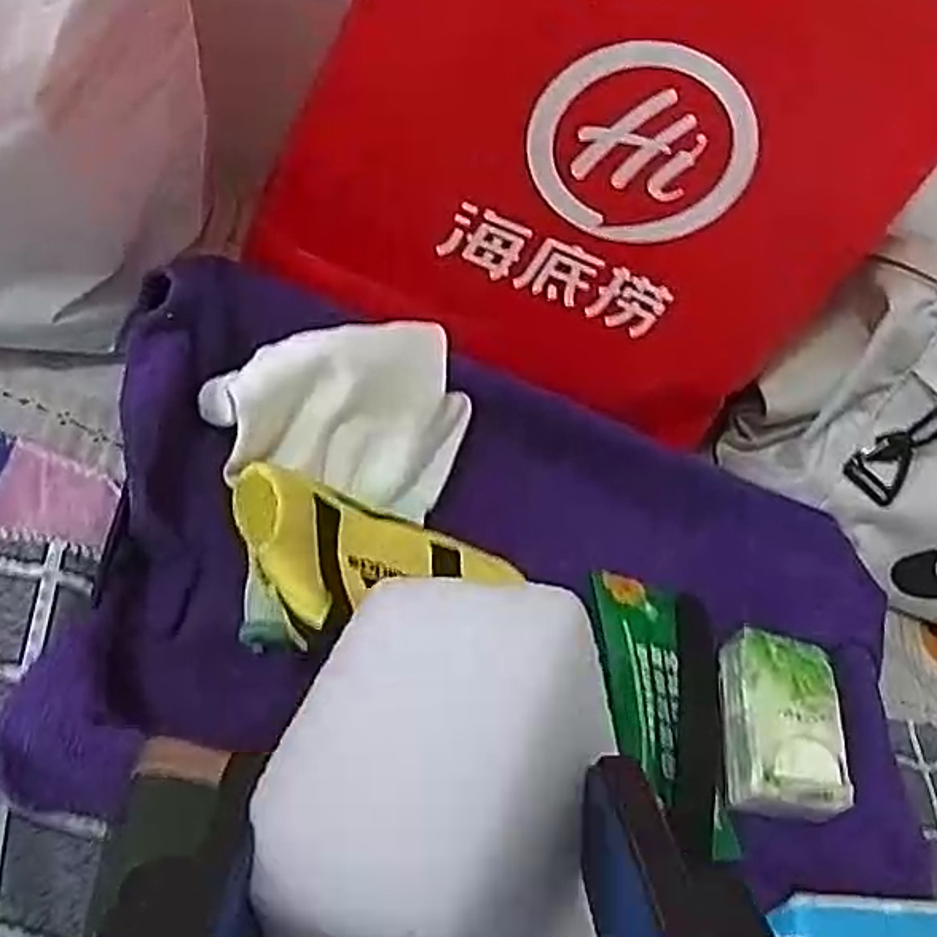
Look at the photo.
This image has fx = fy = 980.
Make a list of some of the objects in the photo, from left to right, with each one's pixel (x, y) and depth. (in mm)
yellow packet: [319, 552], 299 mm
white cloth: [368, 413], 337 mm
green tissue pack: [652, 642], 400 mm
green tissue pack: [784, 746], 371 mm

